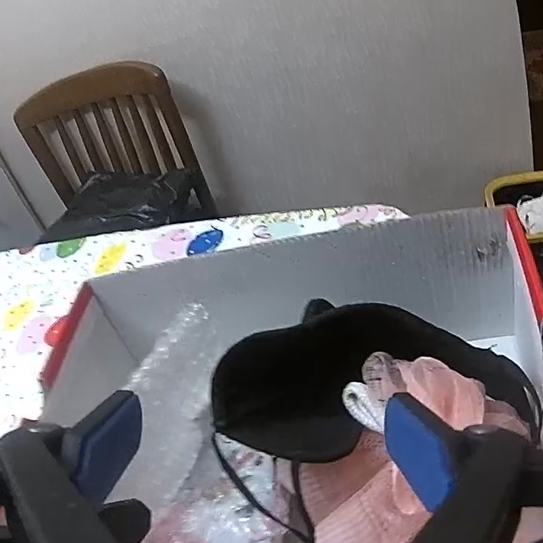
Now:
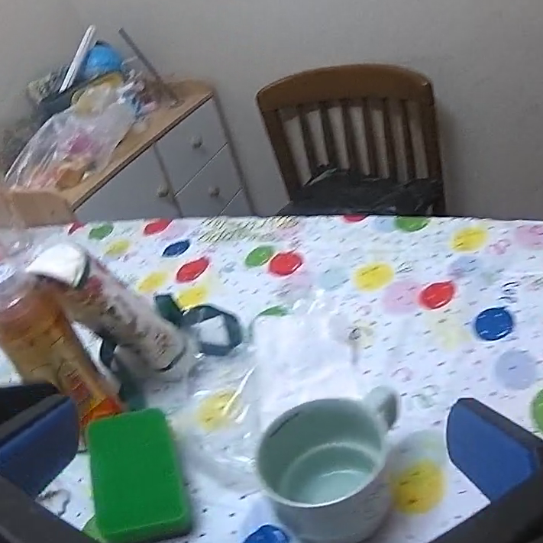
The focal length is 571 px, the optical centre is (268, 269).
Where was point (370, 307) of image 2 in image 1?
[6, 350]
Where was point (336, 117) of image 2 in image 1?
[91, 122]
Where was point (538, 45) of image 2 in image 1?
[277, 7]
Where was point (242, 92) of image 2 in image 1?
[3, 114]
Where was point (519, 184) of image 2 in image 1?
[288, 153]
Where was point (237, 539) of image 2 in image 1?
out of view
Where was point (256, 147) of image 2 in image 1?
[29, 164]
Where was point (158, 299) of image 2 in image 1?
out of view
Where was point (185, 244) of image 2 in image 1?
out of view
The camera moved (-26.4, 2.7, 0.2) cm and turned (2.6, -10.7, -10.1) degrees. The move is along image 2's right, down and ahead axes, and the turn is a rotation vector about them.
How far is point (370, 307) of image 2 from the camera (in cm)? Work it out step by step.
In image 1: (6, 350)
Lens distortion: too large to triangulate
Depth: about 53.8 cm
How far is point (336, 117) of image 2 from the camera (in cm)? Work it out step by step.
In image 1: (91, 122)
Lens distortion: too large to triangulate
Depth: about 128.2 cm
